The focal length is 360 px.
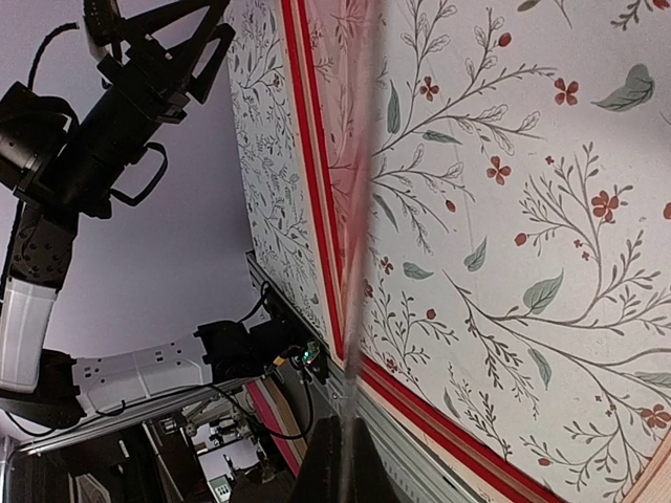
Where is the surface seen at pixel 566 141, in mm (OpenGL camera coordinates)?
(97, 46, -125)

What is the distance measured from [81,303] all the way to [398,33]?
2.223 feet

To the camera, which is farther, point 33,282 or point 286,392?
point 286,392

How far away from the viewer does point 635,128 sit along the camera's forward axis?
9.6 cm

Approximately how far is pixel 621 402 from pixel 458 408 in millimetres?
136

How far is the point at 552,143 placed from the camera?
132 millimetres

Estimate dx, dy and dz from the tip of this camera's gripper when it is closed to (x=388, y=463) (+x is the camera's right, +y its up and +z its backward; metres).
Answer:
(0.061, -0.213, -0.293)

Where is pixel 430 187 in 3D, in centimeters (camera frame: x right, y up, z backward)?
(5.6, 3.8, -21.0)

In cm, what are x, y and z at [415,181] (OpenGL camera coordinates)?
(4.9, 4.3, -22.0)

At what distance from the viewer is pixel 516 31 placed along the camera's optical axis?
125 millimetres

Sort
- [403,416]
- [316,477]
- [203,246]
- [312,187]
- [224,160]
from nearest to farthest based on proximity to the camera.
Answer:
[316,477] → [403,416] → [312,187] → [224,160] → [203,246]

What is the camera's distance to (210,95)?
534 millimetres

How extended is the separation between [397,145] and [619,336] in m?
0.171

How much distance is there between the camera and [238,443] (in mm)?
3325

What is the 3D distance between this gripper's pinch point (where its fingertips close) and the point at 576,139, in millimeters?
141

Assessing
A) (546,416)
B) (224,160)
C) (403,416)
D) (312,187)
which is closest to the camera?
(546,416)

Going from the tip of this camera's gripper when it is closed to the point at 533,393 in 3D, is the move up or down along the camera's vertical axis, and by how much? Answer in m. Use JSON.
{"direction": "down", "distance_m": 0.032}

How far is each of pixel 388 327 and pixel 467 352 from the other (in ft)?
0.305

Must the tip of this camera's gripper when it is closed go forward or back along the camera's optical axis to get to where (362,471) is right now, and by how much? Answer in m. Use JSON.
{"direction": "back", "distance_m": 0.028}

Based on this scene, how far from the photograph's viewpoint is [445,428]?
247 mm

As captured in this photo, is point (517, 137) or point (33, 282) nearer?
point (517, 137)

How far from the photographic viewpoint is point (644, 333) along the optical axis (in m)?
0.111

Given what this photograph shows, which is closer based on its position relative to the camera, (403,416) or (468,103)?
(468,103)

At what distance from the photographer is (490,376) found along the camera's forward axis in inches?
8.14

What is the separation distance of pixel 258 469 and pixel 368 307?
329.6 centimetres

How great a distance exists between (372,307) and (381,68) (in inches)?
7.86

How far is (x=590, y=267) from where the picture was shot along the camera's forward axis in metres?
0.131
